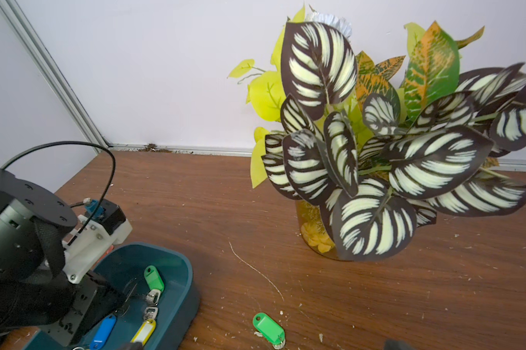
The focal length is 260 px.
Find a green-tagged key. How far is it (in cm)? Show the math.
Location: (267, 327)
Endpoints: (256, 314), (284, 344)
Apparent size = √((284 - 256)² + (344 - 314)²) = 41 px
Actual size ≈ 5.3 cm
Distance = focal length · actual size / apparent size = 260 · 5.3 / 41 = 33.6 cm
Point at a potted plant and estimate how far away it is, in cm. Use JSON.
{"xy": [380, 156], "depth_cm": 19.7}
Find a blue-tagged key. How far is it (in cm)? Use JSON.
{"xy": [95, 344], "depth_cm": 36.8}
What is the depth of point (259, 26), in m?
0.46
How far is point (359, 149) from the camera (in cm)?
18.7
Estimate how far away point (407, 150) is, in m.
0.18
